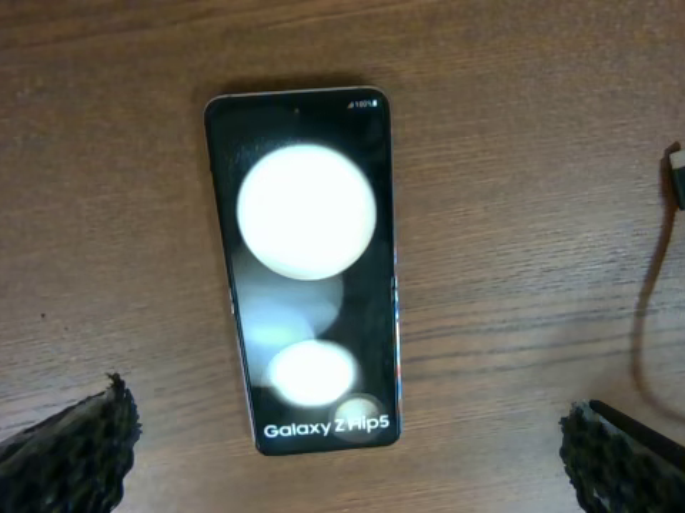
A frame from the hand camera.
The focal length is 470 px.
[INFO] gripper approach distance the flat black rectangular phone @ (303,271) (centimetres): 10.6
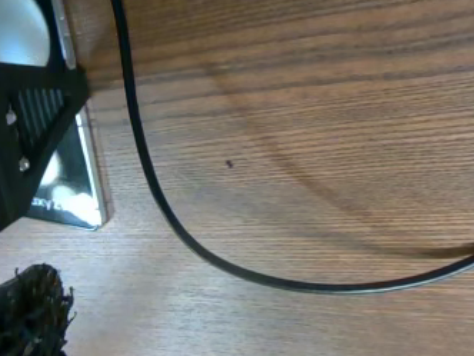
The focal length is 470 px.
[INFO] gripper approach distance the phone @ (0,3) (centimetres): 17.3
